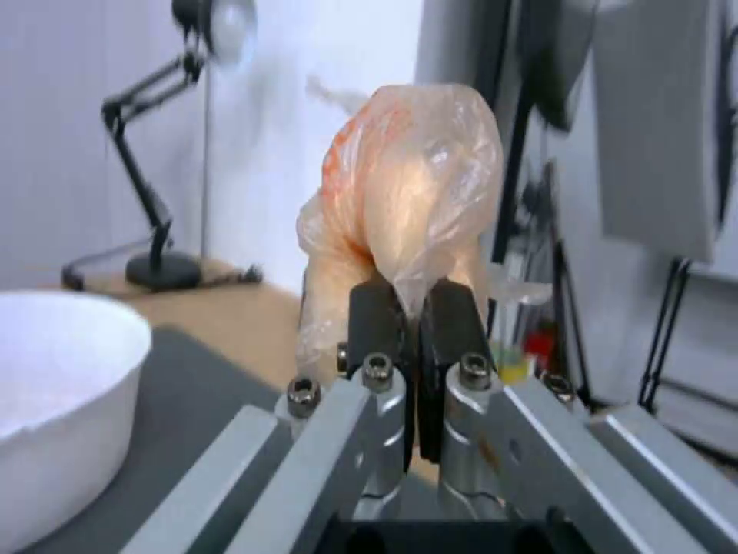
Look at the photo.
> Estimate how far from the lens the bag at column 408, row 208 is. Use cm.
approximately 12.9 centimetres
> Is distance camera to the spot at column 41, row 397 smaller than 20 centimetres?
no
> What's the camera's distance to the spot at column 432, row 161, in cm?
approximately 12.9 centimetres
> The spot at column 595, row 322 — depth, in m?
approximately 2.445 metres
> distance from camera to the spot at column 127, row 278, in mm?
approximately 702 millimetres
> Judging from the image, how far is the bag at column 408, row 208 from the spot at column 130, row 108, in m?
approximately 0.810 metres
